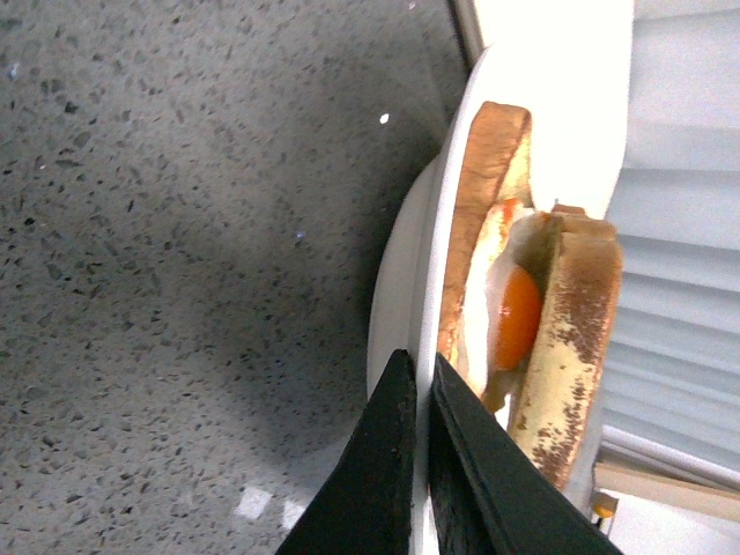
(1) From where this photo was taken, how far away is the orange yolk seen at [517, 318] in centimetres?
Solution: 15.2
(2) From where this photo was taken, how far away is the surface at [324, 156] in centimetres?
Solution: 14.8
(3) From where this photo was taken, how far away is the surface at [524, 120] in centimetres?
Solution: 14.0
